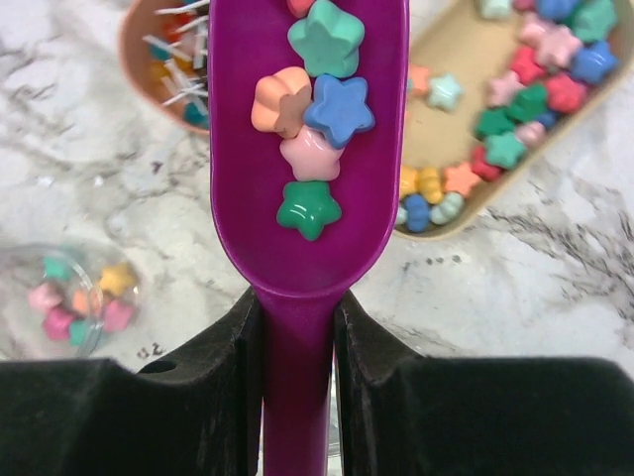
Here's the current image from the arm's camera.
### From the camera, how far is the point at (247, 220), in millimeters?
Somewhere near 132 mm.

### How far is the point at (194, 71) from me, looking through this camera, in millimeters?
257 mm or so.

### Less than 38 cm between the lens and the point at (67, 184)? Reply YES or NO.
YES.

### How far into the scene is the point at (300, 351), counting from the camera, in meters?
Looks like 0.120 m.

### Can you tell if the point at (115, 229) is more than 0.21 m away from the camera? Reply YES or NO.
YES.

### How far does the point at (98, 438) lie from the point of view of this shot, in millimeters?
Looks like 35 mm.

